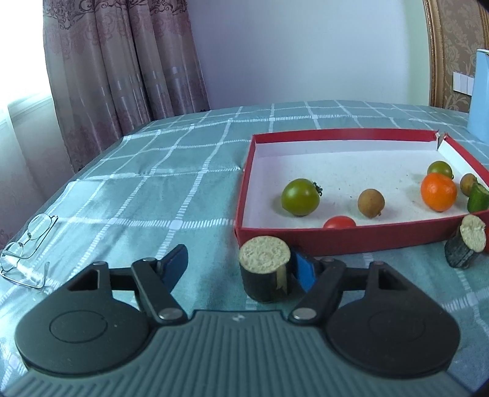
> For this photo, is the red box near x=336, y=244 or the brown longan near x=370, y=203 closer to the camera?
the red box
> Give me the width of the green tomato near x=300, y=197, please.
approx. 0.035 metres
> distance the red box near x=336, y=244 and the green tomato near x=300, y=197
approx. 0.055 metres
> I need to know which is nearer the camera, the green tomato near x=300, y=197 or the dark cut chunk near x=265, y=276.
the dark cut chunk
